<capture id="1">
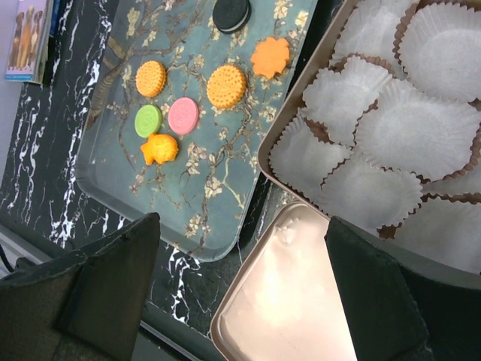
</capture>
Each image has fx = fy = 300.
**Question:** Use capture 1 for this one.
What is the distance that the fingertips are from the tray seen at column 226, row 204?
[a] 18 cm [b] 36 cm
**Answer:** [a] 18 cm

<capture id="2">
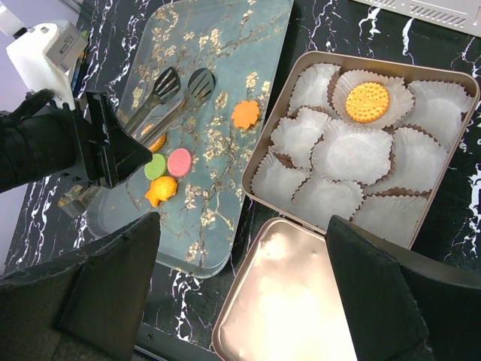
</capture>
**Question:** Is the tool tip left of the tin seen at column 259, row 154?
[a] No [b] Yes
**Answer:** [b] Yes

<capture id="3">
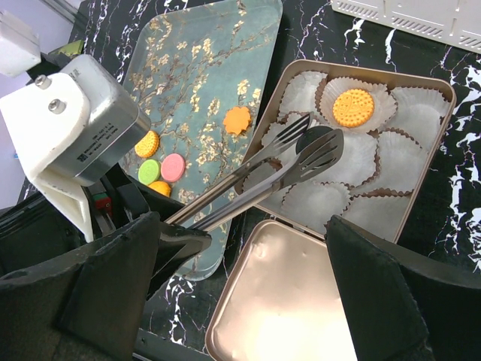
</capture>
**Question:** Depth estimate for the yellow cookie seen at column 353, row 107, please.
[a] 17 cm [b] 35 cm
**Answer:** [b] 35 cm

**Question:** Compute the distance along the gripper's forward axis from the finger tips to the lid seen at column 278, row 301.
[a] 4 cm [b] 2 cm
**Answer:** [a] 4 cm

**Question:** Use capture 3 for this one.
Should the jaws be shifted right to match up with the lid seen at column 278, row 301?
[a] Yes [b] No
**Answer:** [a] Yes

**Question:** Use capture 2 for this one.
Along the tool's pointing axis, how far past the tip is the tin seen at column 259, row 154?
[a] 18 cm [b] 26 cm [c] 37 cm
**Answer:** [a] 18 cm

